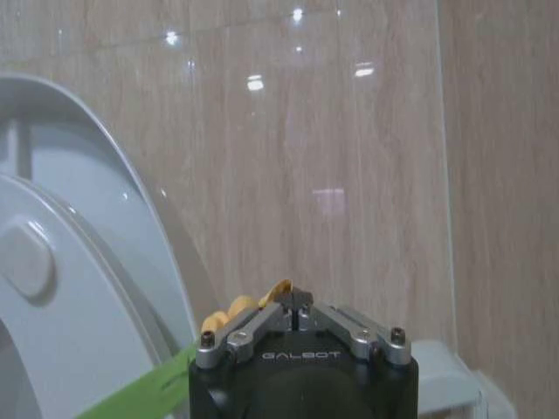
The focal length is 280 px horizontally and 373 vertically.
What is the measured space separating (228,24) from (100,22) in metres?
0.277

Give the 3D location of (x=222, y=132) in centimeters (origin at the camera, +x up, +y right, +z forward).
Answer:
(12.1, -11.7, 54.8)

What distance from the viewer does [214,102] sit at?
0.553m

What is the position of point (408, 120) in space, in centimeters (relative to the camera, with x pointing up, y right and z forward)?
(12.6, 22.2, 49.5)

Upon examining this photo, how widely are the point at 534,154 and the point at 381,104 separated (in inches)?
9.29

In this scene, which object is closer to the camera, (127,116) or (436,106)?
(436,106)

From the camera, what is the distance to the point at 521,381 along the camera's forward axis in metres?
0.351

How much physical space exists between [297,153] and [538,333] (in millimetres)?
386

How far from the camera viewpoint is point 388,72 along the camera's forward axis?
50.5 centimetres

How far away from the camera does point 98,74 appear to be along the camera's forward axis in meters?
0.584

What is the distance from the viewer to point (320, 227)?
1.673 ft

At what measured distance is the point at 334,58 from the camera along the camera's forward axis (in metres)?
0.523

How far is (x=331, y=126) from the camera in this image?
1.696ft

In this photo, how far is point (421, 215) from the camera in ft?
1.576

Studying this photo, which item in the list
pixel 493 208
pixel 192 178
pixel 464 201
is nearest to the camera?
pixel 493 208

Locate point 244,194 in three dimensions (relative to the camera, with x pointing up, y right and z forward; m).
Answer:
(0.030, -0.073, 0.537)

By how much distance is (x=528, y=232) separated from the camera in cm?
33.2

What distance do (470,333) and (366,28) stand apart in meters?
0.434

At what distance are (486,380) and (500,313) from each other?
8.5cm

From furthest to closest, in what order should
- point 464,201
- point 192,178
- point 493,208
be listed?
point 192,178 → point 464,201 → point 493,208

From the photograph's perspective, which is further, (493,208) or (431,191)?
(431,191)

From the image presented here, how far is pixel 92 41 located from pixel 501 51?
0.730 metres
